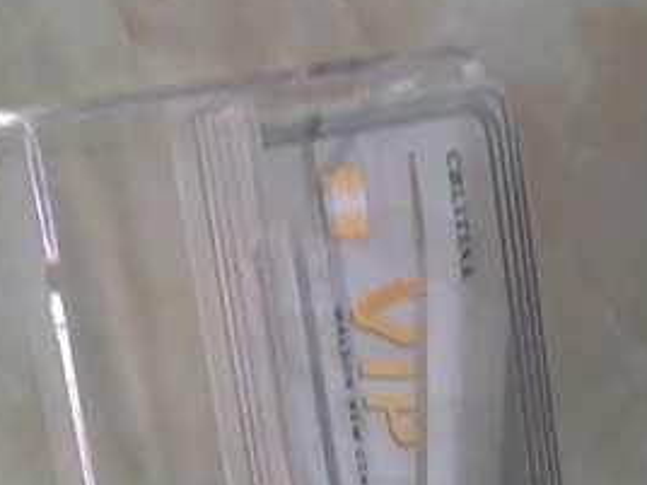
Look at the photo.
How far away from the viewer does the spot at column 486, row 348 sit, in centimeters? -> 13.4 centimeters
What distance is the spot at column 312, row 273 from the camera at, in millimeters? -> 153 millimeters
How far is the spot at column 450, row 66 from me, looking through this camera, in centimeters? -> 19.8 centimeters
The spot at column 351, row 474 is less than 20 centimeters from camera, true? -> yes
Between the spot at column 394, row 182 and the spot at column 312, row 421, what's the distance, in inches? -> 1.8 inches
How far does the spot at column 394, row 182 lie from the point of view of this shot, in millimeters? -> 139 millimeters
